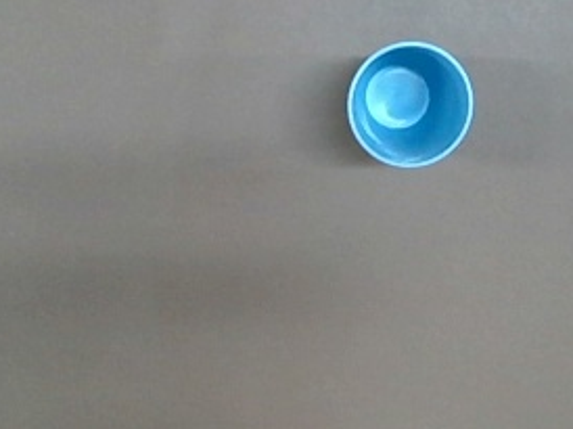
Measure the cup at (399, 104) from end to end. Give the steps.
Physical span ≈ 8.9 cm
Opposite edges: (348, 104), (473, 104)
Apparent span = 473 - 348 = 125 px
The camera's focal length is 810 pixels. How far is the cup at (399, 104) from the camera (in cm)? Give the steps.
Depth = focal length · physical span / apparent span = 810 · 8.9 / 125 = 57.7 cm
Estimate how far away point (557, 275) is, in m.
0.632
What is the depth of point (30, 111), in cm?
61.1
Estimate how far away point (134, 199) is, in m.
0.621
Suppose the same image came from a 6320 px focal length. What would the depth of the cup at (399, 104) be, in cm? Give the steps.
Depth = focal length · physical span / apparent span = 6320 · 8.9 / 125 = 450.0 cm
